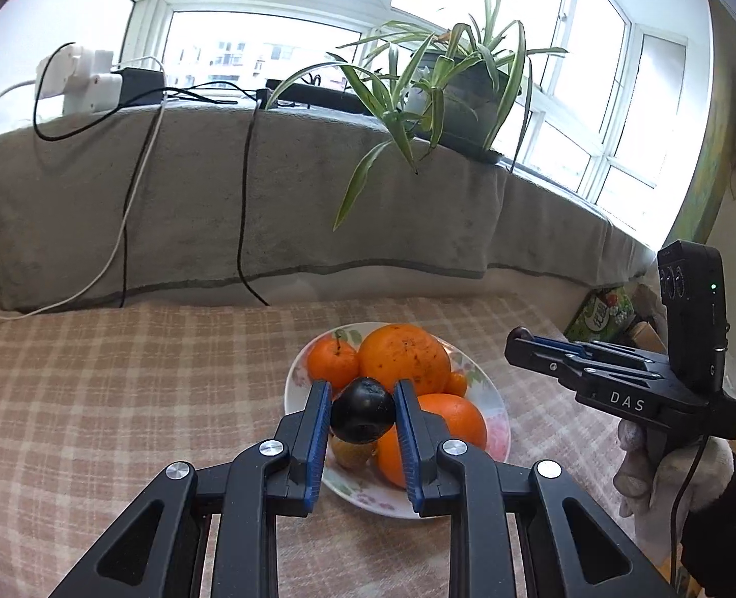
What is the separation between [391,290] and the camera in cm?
40.5

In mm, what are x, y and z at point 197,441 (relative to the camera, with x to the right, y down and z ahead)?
(-120, 100, 181)

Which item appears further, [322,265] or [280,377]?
[322,265]

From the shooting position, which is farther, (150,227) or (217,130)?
(150,227)

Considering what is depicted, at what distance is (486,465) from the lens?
0.222 ft

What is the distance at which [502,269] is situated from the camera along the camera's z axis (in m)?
0.47

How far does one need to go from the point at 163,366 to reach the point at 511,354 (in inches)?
10.85

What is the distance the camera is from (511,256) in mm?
460

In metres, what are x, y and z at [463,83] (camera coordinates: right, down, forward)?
(0.111, -0.249, 0.287)

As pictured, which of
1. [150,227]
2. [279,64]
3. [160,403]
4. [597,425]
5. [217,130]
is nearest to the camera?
[160,403]

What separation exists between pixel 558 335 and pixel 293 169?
1.415ft

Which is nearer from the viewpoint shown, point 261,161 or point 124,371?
point 124,371

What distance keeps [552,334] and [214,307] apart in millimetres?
464

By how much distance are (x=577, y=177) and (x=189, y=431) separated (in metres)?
2.16

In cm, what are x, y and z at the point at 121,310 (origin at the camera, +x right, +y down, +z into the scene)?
(-25.1, 0.9, 24.6)

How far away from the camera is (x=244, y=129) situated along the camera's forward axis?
0.23 m

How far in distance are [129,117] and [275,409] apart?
0.28 m

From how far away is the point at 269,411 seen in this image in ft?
0.72

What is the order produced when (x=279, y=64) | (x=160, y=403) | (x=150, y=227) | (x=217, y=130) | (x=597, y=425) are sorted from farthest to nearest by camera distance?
(x=279, y=64) → (x=597, y=425) → (x=150, y=227) → (x=217, y=130) → (x=160, y=403)

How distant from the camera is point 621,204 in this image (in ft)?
4.79

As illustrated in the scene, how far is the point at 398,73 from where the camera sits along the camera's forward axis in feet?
0.67

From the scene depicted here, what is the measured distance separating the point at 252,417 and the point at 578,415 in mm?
348

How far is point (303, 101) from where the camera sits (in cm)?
31.3
